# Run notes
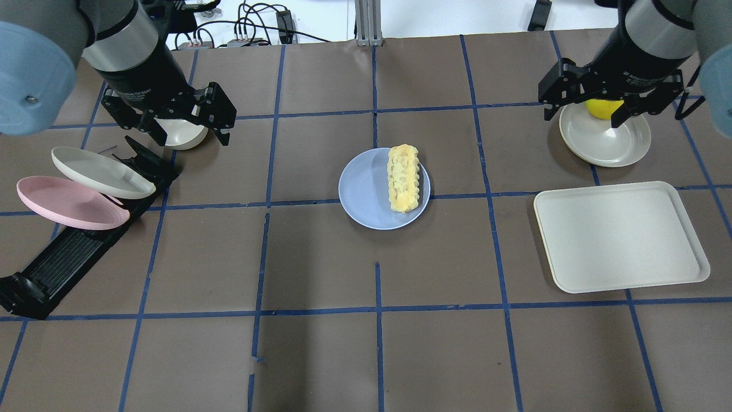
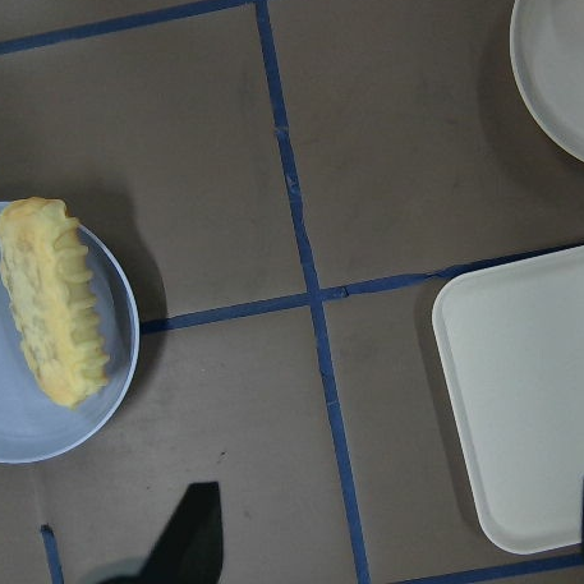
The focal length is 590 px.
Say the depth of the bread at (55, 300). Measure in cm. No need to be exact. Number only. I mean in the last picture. 41
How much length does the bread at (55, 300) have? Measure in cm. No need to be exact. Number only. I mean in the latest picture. 15
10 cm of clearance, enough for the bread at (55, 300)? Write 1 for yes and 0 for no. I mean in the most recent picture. 1
